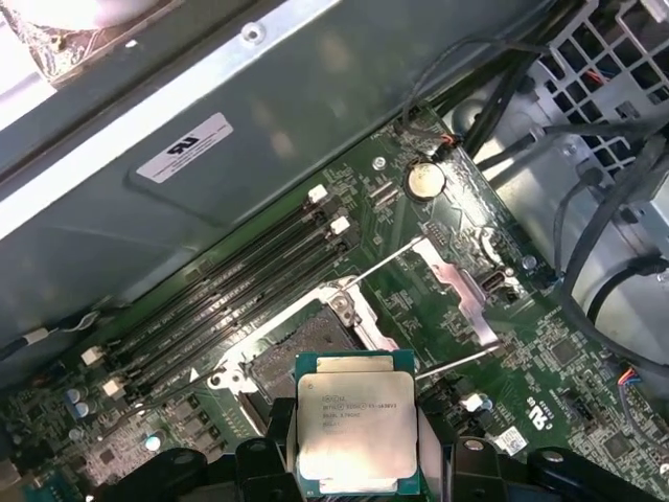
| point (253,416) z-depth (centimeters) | 22.5 |
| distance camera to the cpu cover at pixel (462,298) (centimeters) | 23.1 |
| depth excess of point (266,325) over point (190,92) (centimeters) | 14.4 |
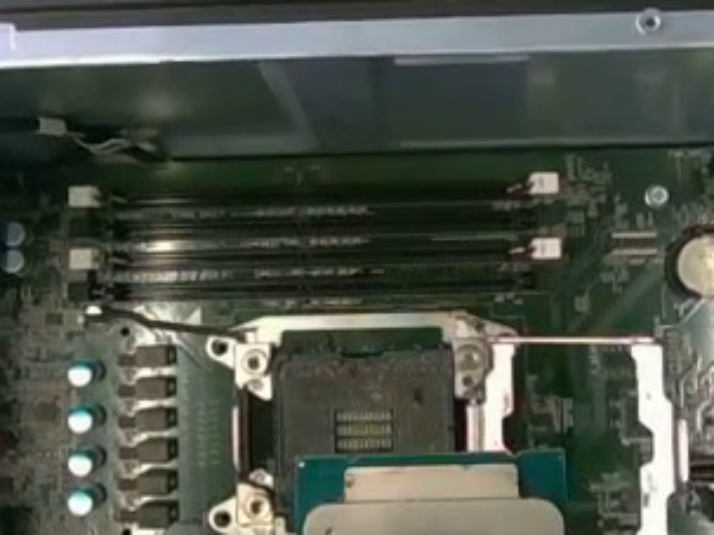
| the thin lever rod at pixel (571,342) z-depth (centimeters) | 30.5 |
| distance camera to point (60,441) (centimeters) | 31.1 |
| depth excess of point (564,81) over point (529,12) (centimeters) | 6.4 |
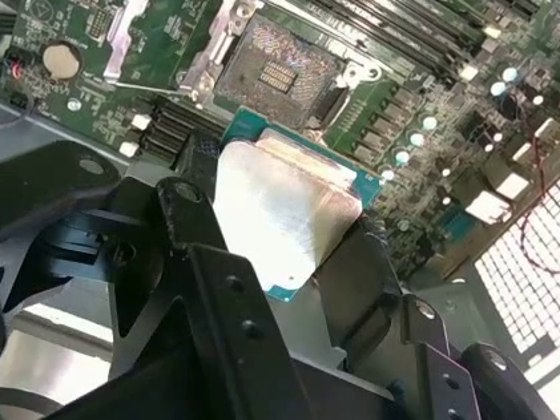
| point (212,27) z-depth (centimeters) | 28.5 |
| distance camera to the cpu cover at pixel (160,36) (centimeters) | 29.2 |
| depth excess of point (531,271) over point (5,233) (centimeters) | 22.3 |
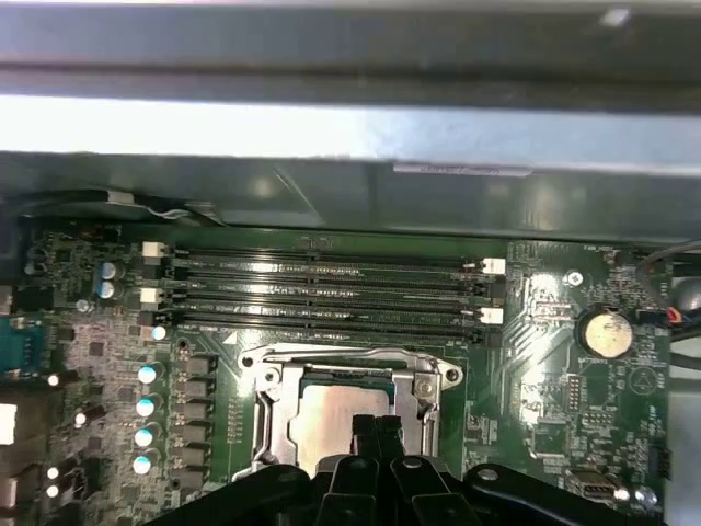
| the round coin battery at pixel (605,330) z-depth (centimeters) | 18.7 |
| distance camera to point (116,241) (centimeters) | 20.7 |
